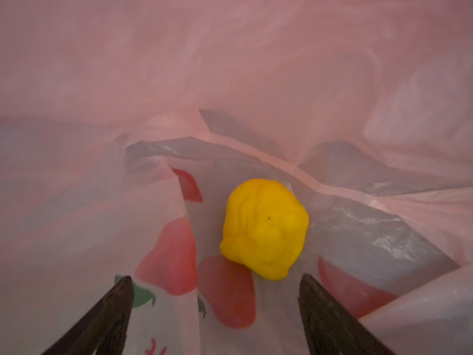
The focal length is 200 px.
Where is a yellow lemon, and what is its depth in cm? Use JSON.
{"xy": [264, 227], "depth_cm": 14.0}
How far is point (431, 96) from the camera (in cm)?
23.5
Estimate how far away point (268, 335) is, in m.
0.154
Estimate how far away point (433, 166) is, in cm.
19.3
